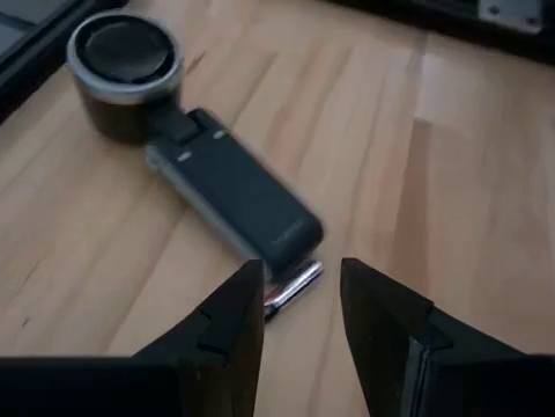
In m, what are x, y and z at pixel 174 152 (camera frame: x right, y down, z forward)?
(-0.053, -0.029, 0.190)

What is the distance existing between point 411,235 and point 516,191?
3.21 inches

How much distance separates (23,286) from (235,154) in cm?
11.9

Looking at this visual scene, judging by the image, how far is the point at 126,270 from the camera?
7.11 inches

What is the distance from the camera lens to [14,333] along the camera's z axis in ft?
0.52

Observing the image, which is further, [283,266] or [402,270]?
[402,270]

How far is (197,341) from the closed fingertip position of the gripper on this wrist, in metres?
0.05

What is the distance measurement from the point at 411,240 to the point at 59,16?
0.28m

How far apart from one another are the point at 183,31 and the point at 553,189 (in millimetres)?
278

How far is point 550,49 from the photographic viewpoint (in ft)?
1.01

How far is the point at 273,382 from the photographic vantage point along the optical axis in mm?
162

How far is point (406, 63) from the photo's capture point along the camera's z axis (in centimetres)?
29.3

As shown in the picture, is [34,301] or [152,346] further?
[34,301]

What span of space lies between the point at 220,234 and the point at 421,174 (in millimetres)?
129

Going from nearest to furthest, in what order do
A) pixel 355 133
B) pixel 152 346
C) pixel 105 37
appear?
pixel 152 346, pixel 105 37, pixel 355 133

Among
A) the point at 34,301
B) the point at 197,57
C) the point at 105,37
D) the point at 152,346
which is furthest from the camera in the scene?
the point at 197,57

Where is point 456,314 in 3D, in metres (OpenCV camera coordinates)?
(0.088, 0.053, 0.188)

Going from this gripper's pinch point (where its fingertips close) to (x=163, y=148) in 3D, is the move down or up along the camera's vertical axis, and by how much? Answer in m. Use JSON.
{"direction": "up", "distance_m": 0.051}

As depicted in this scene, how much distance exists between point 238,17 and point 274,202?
0.19m

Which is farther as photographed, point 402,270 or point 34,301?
point 402,270

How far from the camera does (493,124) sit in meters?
0.27

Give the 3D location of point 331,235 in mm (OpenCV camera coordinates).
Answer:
(29, 15, 204)

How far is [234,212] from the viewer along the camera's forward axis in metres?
0.18

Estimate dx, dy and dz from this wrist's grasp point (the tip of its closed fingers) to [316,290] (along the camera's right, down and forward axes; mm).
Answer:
(14, 20, 77)

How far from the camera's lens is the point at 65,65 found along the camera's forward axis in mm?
252

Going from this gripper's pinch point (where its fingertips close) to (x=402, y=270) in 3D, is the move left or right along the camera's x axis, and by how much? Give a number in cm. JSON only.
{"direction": "right", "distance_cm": 6.0}

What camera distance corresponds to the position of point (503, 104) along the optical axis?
0.28m
